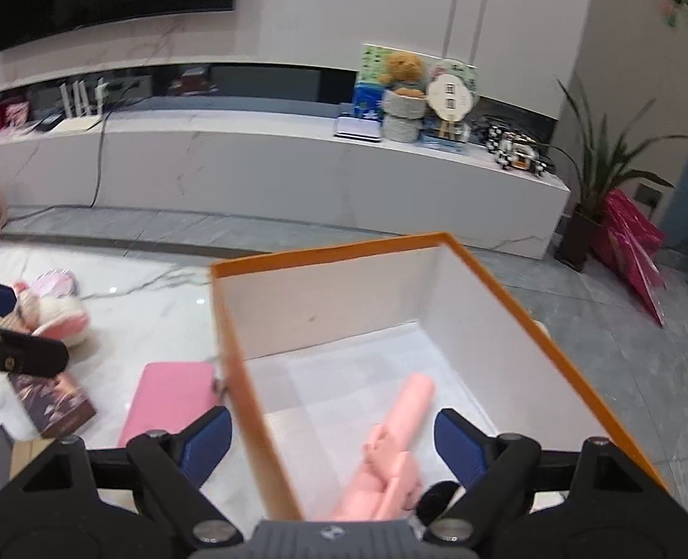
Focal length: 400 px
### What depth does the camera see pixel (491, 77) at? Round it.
125 centimetres.

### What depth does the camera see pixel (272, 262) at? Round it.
30 centimetres.

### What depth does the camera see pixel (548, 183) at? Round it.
123 centimetres.

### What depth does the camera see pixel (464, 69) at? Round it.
122 centimetres.

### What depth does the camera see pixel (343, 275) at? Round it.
34 centimetres.

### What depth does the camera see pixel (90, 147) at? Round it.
118 centimetres.

